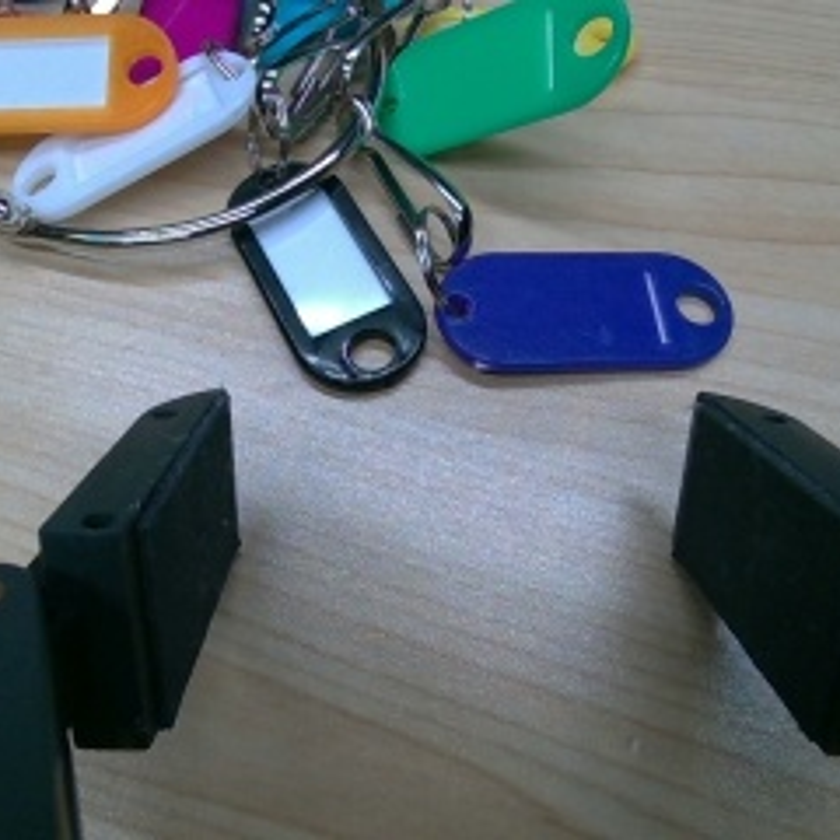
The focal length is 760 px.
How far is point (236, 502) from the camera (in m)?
0.108
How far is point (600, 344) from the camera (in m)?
0.120
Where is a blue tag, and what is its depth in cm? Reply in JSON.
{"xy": [540, 313], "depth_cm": 12.2}
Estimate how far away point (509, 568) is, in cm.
10.7
